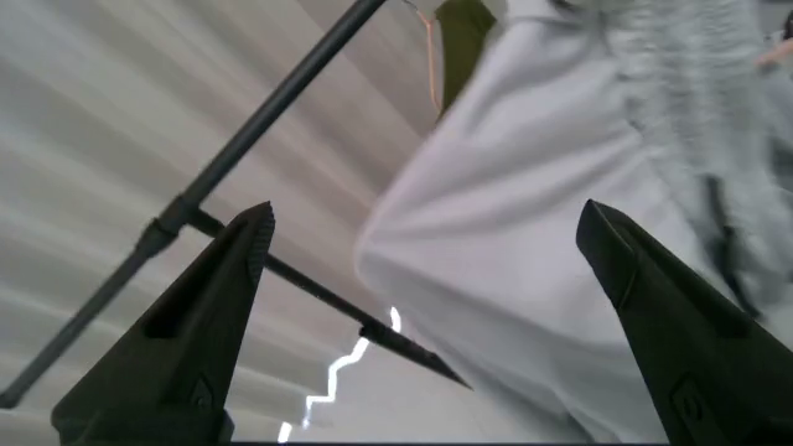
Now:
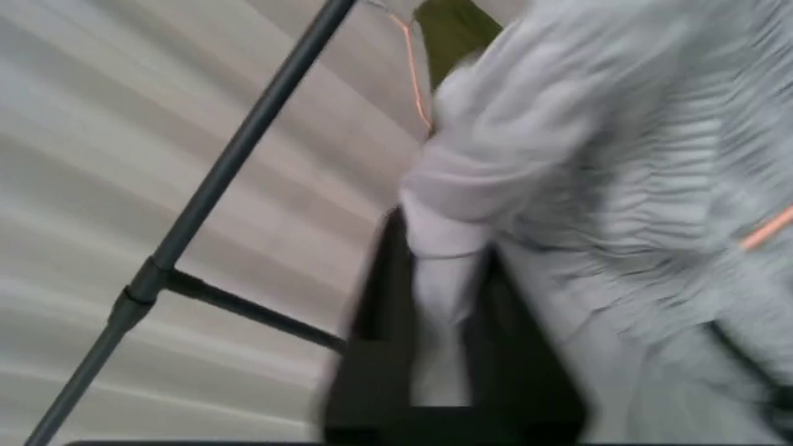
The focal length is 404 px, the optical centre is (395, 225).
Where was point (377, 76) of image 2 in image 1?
[385, 65]
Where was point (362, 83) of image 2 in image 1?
[371, 70]
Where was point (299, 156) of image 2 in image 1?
[301, 130]
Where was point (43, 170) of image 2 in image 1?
[56, 105]
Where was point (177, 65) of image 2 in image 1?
[201, 25]
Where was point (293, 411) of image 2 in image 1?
[258, 373]
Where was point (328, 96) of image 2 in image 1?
[338, 77]
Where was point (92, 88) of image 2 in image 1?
[116, 34]
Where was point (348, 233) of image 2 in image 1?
[336, 210]
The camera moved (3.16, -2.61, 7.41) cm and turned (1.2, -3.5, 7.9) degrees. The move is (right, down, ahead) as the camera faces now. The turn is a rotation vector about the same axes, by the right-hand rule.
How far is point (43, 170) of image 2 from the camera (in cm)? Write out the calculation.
In image 1: (56, 105)
Lens distortion: small
Corrected for the turn = (56, 105) rotated by (-1.2, 3.5, -7.9) degrees = (86, 163)
Shift in x = 86 - 43 = 43 px
Pixels from centre = 86 - 395 = -309 px
Depth = (focal length · move right - pixels from centre · move ahead) / shift = (404 · 3.16 - (-309) · 7.41) / 43 = (1276.64 - (-2289.69)) / 43 = 3566.33 / 43 = 82.9 cm
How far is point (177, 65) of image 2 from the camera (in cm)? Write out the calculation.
In image 1: (201, 25)
Lens distortion: small
Corrected for the turn = (201, 25) rotated by (-1.2, 3.5, -7.9) degrees = (208, 67)
Shift in x = 208 - 177 = 31 px
Pixels from centre = 208 - 395 = -187 px
Depth = (focal length · move right - pixels from centre · move ahead) / shift = (404 · 3.16 - (-187) · 7.41) / 31 = (1276.64 - (-1385.67)) / 31 = 2662.31 / 31 = 85.9 cm
